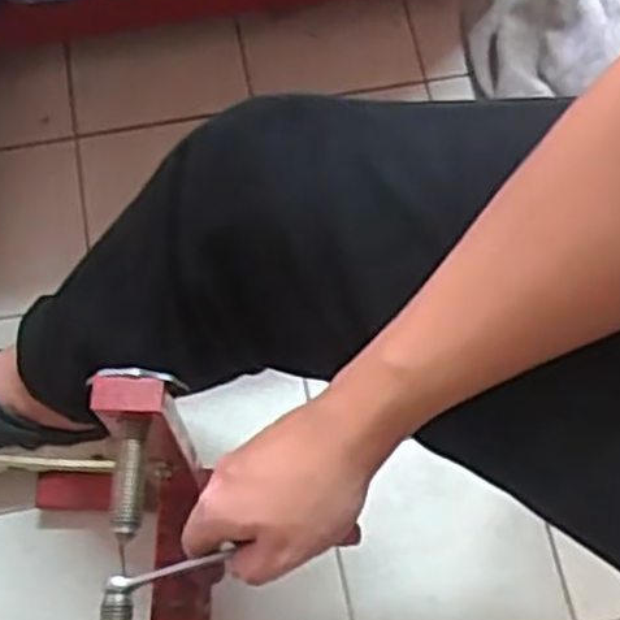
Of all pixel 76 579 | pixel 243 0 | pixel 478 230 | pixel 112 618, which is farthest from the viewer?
pixel 243 0

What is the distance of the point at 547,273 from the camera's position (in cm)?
35.7

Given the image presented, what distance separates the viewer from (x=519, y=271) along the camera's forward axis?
1.197ft

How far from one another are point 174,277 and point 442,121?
0.172m

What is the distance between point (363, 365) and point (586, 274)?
0.107 meters

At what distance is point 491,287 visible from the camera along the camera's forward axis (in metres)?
0.375

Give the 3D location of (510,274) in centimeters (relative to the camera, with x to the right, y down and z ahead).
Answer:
(8.1, -1.4, 36.8)

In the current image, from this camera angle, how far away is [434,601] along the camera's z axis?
82.2 centimetres

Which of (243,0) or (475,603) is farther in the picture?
(243,0)

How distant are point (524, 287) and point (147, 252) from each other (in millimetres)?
235

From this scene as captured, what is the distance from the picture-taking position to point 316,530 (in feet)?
1.366

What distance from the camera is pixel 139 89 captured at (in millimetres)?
975

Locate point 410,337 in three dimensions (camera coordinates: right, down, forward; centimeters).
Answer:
(4.4, 1.2, 39.6)

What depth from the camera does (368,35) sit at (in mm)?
1011

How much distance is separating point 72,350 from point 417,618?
0.401 metres

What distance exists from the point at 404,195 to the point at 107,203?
58.0 cm

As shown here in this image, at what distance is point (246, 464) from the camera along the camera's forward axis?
435 millimetres

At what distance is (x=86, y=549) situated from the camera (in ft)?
2.717

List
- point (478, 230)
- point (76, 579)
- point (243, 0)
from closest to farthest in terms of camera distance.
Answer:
point (478, 230)
point (76, 579)
point (243, 0)

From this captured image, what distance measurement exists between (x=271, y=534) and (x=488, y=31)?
2.560 feet

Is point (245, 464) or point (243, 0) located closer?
point (245, 464)

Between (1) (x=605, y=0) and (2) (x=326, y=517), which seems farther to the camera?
(1) (x=605, y=0)

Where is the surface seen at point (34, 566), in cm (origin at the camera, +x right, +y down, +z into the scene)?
(-25.4, 23.7, 82.2)
